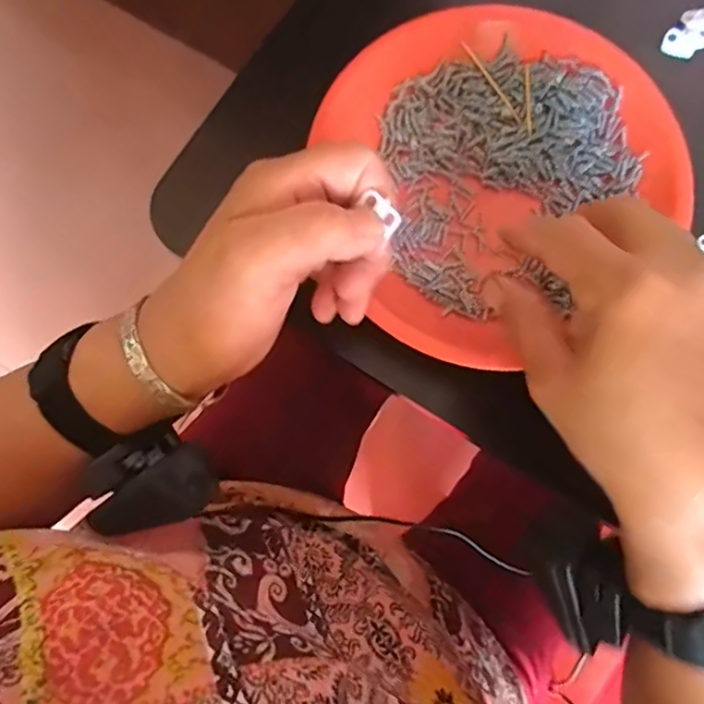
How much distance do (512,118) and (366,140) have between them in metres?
0.082

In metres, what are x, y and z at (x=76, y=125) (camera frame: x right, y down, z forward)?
(-0.694, -0.569, 1.520)

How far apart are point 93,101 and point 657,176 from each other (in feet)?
4.886

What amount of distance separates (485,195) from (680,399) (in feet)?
0.568

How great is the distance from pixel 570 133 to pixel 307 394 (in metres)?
0.351

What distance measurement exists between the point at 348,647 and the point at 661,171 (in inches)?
11.44

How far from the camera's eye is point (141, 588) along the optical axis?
222 millimetres

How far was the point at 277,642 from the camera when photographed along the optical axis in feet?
0.767

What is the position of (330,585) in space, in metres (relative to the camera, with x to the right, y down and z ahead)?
(-0.011, 0.121, 0.304)

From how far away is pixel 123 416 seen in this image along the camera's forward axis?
0.259m

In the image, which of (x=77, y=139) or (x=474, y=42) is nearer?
(x=474, y=42)

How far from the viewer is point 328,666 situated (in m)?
0.235

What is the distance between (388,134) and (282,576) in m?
0.243

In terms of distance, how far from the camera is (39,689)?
178 mm

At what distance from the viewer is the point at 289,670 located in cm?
22.3

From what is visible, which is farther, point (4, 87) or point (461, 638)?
point (4, 87)

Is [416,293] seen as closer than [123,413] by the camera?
No

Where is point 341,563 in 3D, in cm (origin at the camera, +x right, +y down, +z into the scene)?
(-0.6, 11.9, 33.2)

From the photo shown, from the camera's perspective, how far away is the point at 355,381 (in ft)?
1.991

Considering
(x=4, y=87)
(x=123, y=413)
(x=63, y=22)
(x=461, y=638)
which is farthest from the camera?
(x=4, y=87)

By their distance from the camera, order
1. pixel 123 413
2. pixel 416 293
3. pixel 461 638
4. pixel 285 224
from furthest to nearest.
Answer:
pixel 461 638, pixel 416 293, pixel 123 413, pixel 285 224

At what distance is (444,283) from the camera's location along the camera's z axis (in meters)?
0.322

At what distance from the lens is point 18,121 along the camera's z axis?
152.6 centimetres
